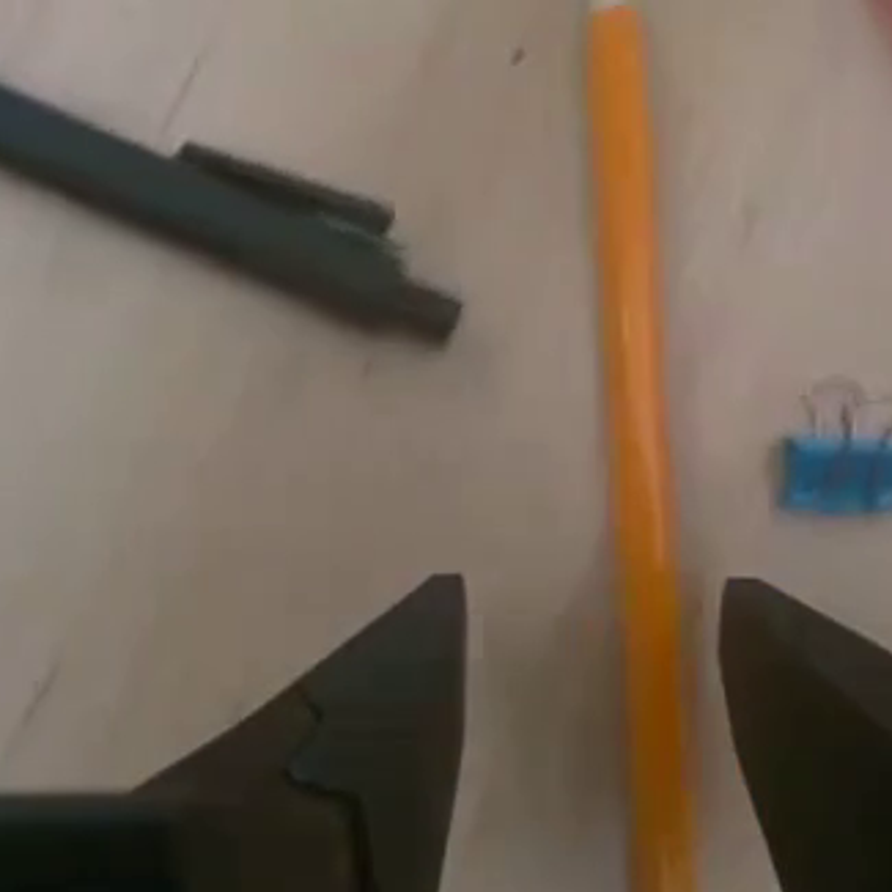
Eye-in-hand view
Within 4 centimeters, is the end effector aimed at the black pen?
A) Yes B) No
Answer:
B)
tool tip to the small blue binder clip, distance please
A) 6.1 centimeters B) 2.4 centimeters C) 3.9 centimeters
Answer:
C)
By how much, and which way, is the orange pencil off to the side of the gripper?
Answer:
0.6 centimeters to the right
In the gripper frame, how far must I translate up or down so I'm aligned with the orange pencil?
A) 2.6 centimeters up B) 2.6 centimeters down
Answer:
A)
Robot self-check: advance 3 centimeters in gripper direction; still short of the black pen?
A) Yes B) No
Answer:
B)
